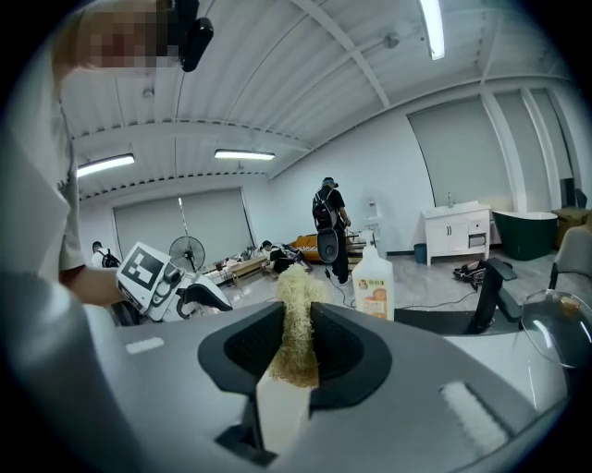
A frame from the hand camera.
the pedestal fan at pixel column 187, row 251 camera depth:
2.5 metres.
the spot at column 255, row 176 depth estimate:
4.1 metres.
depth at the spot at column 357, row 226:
2.8 metres.
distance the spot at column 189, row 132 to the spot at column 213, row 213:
2.4 metres.
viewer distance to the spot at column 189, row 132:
1.3 metres.
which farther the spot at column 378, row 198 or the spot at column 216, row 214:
The spot at column 216, row 214.
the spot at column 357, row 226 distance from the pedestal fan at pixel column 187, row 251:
3.7 metres.
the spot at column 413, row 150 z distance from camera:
1.7 metres.
